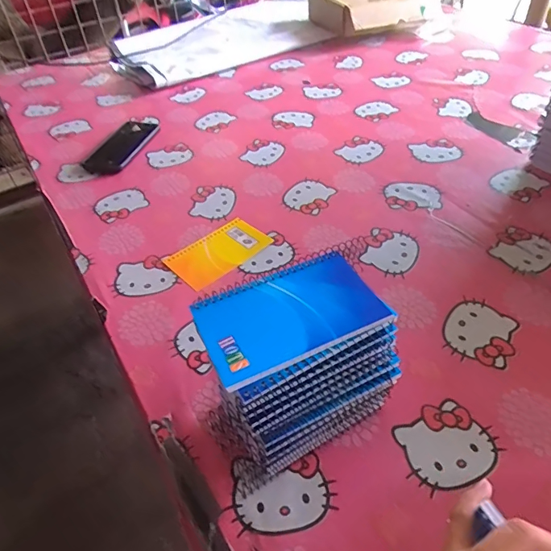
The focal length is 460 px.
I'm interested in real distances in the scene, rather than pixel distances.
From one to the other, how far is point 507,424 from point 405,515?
13.2 centimetres

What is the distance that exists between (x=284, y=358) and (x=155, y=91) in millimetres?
876

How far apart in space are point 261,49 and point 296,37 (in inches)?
4.28

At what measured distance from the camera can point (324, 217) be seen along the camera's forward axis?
65.6cm

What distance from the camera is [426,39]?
1.16 meters

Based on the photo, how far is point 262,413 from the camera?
32.2 cm

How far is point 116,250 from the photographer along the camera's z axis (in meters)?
0.63

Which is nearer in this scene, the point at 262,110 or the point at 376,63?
the point at 262,110

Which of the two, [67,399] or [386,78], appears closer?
[386,78]

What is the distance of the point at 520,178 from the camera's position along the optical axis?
697 mm

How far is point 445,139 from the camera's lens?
0.79 m

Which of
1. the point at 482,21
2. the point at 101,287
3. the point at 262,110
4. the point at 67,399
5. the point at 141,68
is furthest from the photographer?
the point at 67,399

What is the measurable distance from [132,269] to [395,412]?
14.69 inches

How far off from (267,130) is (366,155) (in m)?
0.19

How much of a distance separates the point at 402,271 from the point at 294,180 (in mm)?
251

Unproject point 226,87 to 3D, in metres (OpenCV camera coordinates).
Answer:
(-0.108, -0.416, 1.008)

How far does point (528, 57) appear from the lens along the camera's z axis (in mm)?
1054

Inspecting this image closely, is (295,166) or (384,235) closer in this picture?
(384,235)

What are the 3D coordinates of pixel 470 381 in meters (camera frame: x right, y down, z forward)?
(0.194, 0.105, 0.454)

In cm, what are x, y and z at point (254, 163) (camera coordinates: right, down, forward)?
(-3.6, -19.1, 77.4)

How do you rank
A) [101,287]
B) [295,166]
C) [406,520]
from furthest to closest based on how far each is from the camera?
1. [295,166]
2. [101,287]
3. [406,520]

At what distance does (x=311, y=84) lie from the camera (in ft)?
3.25

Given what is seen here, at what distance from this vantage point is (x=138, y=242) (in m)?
0.64
